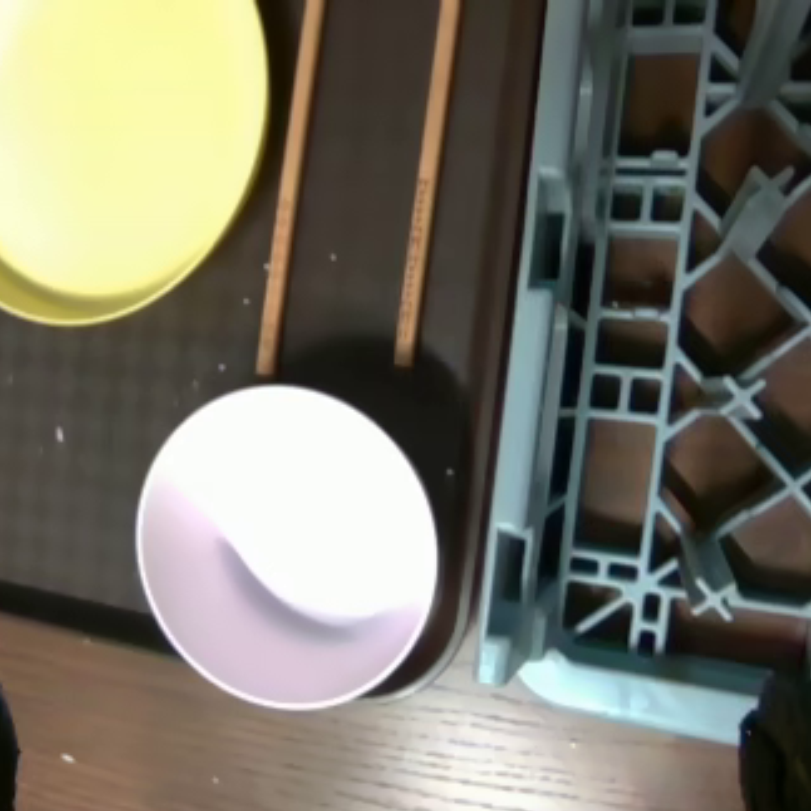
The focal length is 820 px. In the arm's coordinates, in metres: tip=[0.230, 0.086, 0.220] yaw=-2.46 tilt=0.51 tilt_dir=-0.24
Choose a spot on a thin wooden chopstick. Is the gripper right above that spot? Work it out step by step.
Thin wooden chopstick: at (287, 197)
Spot straight below the gripper: (530, 556)
Gap right in the image ≈ -0.110 m
Gap up in the image ≈ 0.131 m
Image right, in the arm's axes = (cos(yaw), sin(yaw)) = (cos(-2.46), sin(-2.46)) = (-0.777, -0.630)
Image up, in the arm's axes = (-sin(yaw), cos(yaw)) = (0.630, -0.777)
Move = gap right × image right + gap up × image up = -0.110 × (-0.777, -0.630) + 0.131 × (0.630, -0.777) = (0.168, -0.032) m
Target = tip + move = (0.230, 0.086) + (0.168, -0.032) = (0.398, 0.054) m
Length of the move = √(0.168² + (-0.032)²) = 0.171 m
Lined up (within 0.02 m)? 0.171 ≥ 0.02, so no
